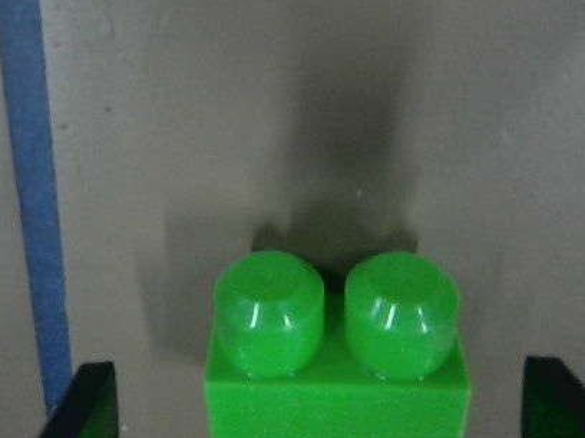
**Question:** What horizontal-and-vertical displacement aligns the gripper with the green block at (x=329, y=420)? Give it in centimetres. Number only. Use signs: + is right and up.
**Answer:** [+0.3, -1.1]

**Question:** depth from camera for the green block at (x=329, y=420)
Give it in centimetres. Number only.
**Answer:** 16.1

